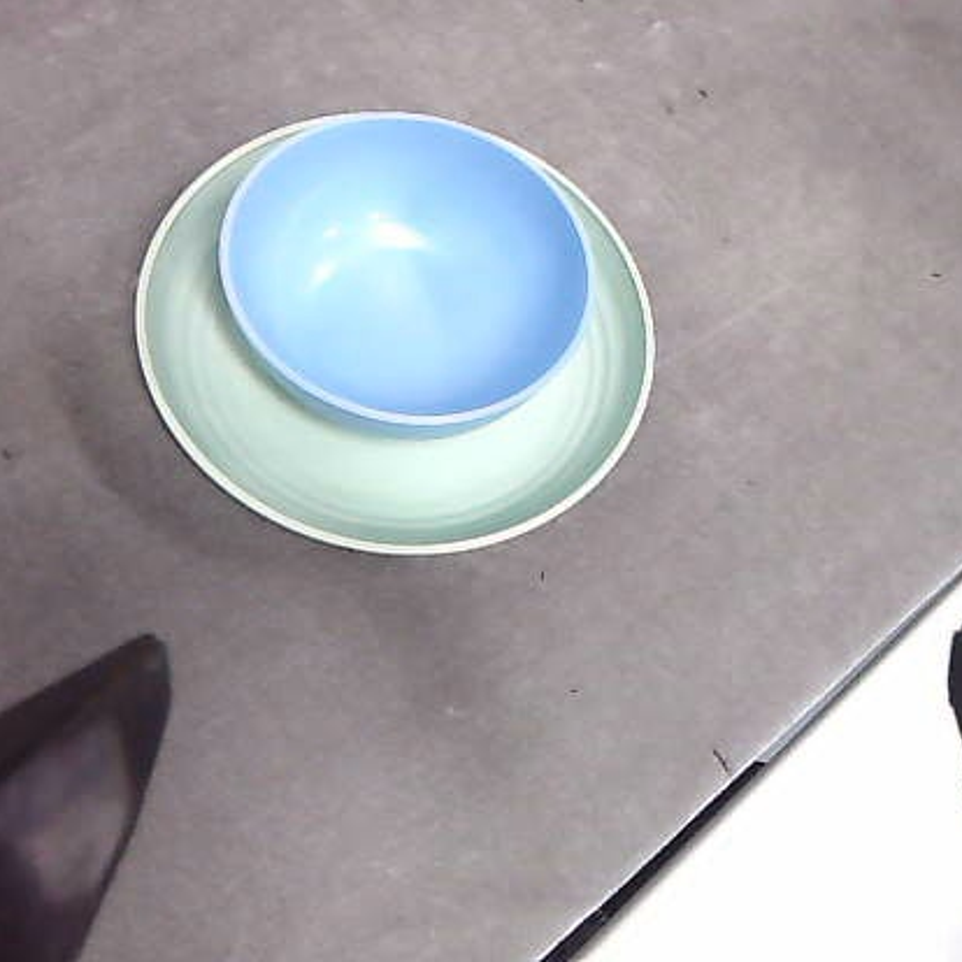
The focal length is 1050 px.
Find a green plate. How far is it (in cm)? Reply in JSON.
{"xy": [368, 491], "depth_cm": 39.6}
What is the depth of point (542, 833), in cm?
36.1
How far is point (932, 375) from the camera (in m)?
0.49
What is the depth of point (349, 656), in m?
0.37
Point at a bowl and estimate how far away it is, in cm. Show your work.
Pixel: (410, 270)
Edge pixels: (278, 144), (528, 393)
Span in pixels = sqrt((528 - 278)**2 + (393 - 144)**2) = 353 px
Physical span ~ 13.5 cm
Depth = focal length * physical span / span in pixels = 1050 * 13.5 / 353 = 40.2 cm
